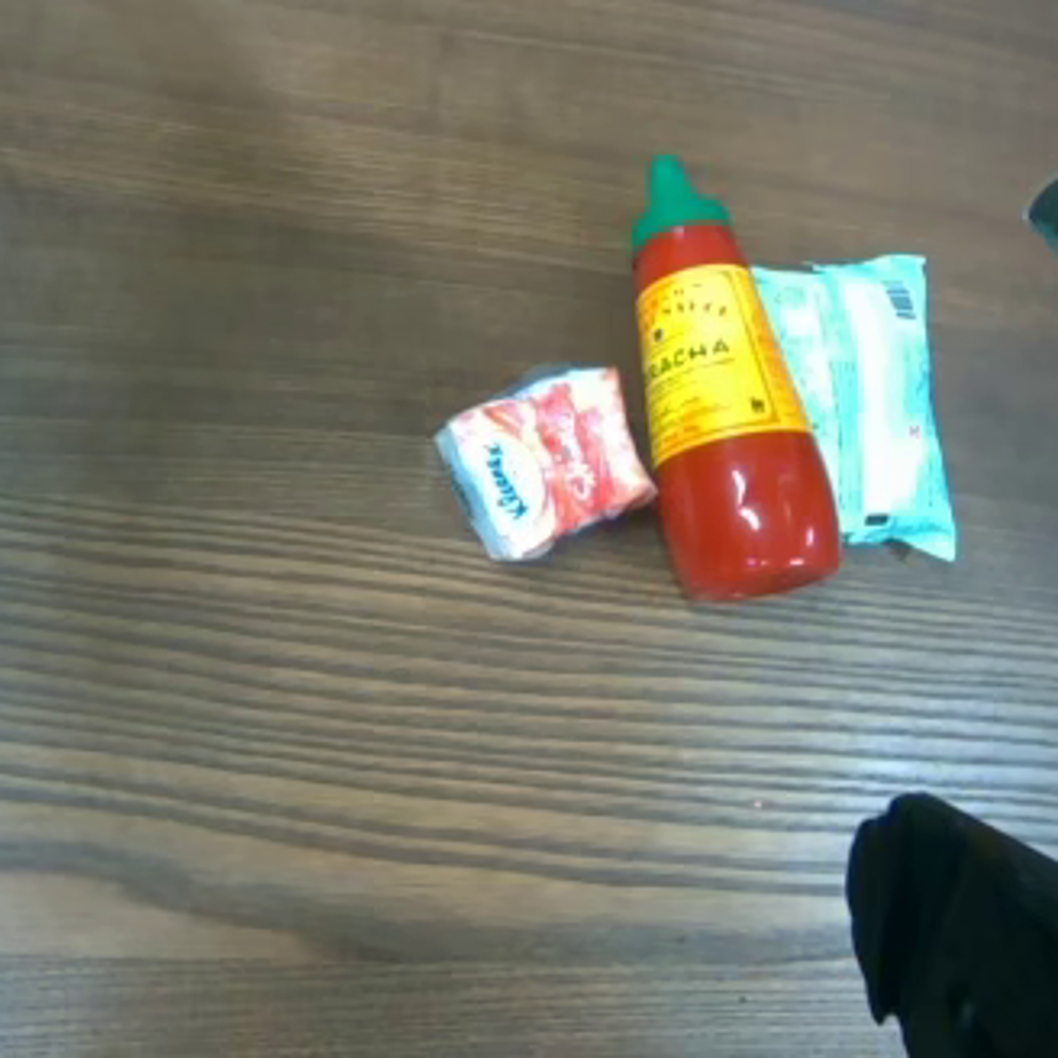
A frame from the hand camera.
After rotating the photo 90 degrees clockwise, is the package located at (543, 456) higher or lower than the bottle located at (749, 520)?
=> higher
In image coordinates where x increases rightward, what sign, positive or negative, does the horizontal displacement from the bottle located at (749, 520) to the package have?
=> negative
